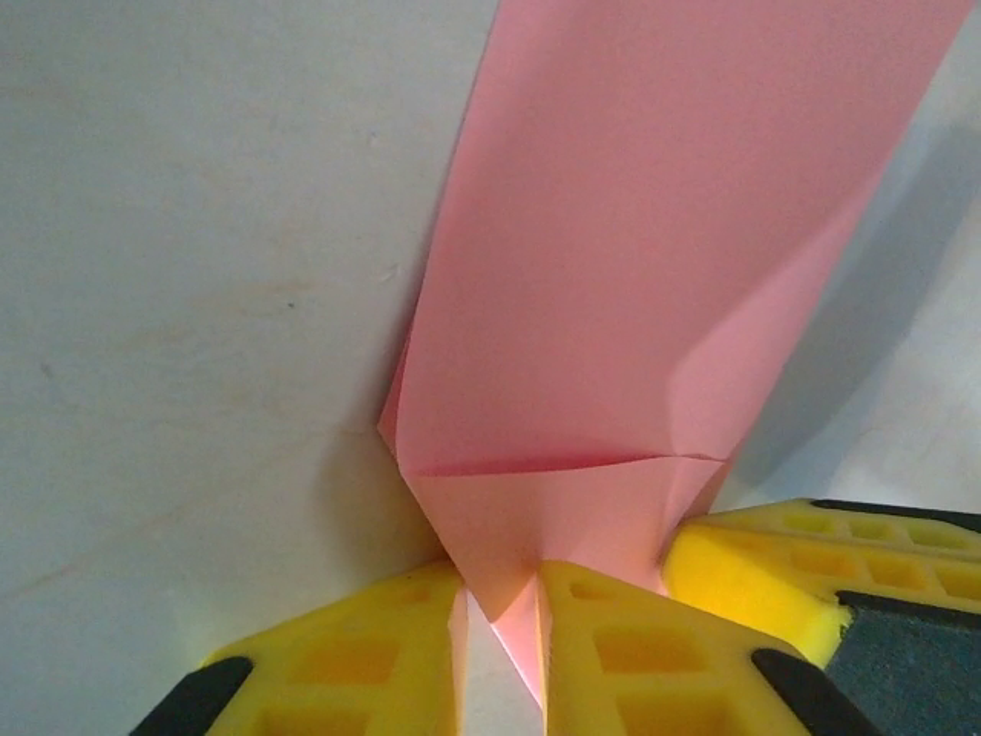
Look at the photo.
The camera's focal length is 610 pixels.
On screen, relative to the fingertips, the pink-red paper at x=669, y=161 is higher.
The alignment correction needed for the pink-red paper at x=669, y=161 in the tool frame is 24 millimeters right and 61 millimeters up.
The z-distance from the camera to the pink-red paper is 86 millimeters.
